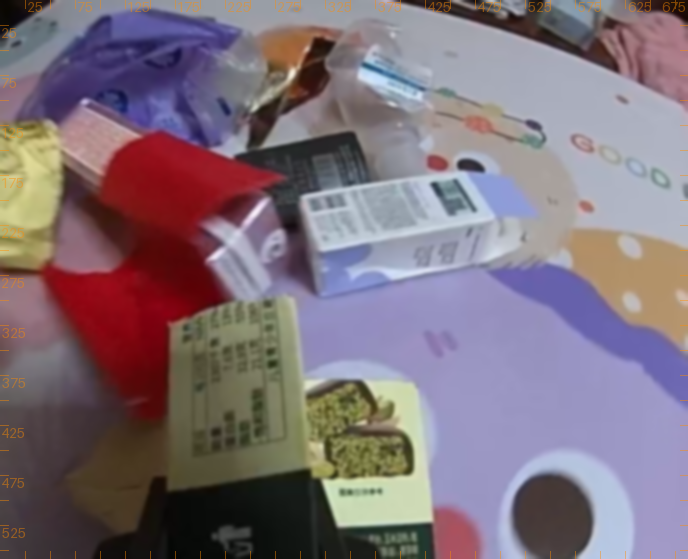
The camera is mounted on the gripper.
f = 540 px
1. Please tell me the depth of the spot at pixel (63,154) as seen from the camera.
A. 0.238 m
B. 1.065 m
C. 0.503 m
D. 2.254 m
A
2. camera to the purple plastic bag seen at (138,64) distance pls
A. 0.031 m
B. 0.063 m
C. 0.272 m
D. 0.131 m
C
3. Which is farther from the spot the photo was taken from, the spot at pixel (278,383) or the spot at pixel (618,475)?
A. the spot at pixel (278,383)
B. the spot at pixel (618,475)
B
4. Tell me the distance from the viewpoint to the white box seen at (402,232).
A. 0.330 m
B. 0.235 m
B
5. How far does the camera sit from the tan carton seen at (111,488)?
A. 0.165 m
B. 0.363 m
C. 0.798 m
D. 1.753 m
A
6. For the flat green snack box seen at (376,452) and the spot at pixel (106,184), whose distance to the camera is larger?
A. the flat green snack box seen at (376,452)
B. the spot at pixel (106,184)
B
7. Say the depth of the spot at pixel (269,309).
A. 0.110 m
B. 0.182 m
A
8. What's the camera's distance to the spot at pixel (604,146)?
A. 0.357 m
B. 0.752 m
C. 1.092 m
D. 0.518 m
A
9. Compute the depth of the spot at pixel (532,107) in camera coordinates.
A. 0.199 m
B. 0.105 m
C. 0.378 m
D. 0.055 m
C
